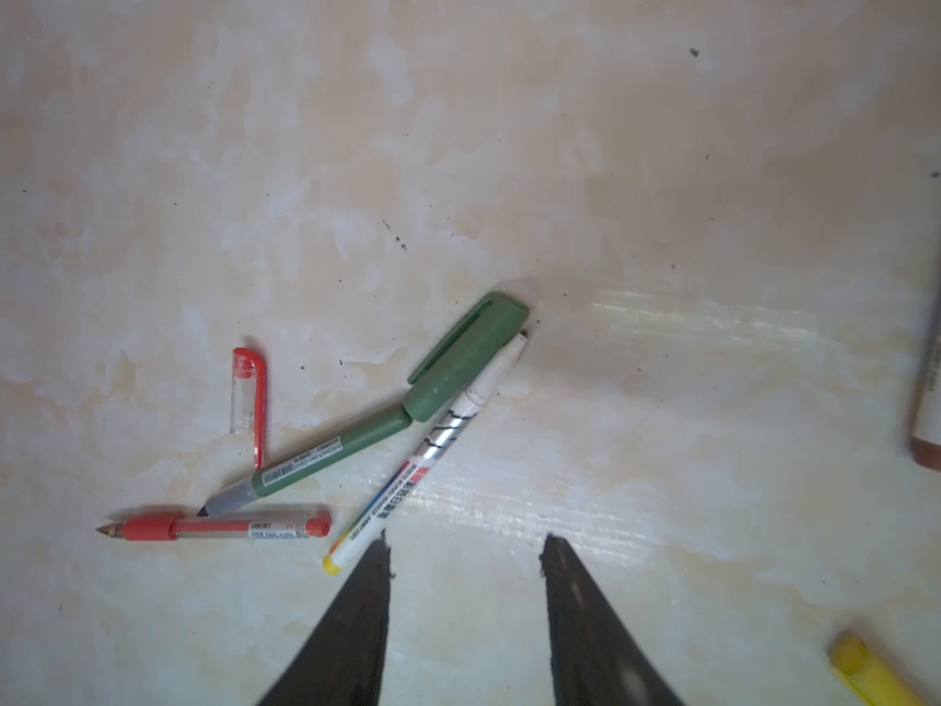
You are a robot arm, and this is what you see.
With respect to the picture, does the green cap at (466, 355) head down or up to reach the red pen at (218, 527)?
down
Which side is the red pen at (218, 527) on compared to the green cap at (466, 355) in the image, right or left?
left
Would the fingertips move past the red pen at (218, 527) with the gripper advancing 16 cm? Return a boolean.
true
